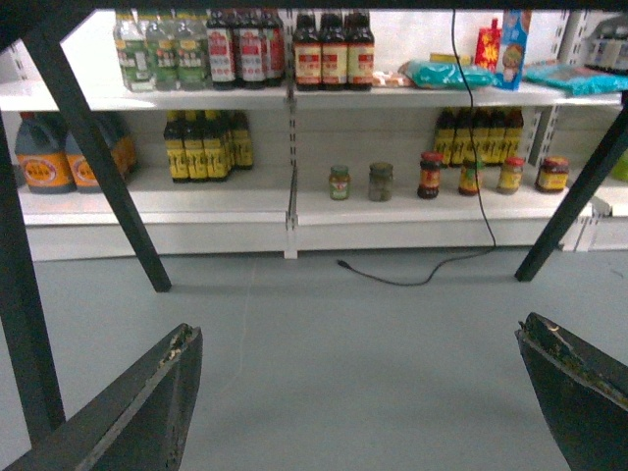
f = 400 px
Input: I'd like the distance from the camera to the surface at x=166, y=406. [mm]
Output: 83 millimeters
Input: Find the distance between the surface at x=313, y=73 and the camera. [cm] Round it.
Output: 104 centimeters
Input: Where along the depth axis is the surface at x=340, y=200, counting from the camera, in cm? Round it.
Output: 123 centimeters
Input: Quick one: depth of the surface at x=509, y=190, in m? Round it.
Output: 1.24 meters
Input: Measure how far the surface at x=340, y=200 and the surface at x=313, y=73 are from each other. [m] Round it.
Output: 0.38 meters
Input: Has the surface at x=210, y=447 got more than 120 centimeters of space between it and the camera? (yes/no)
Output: No
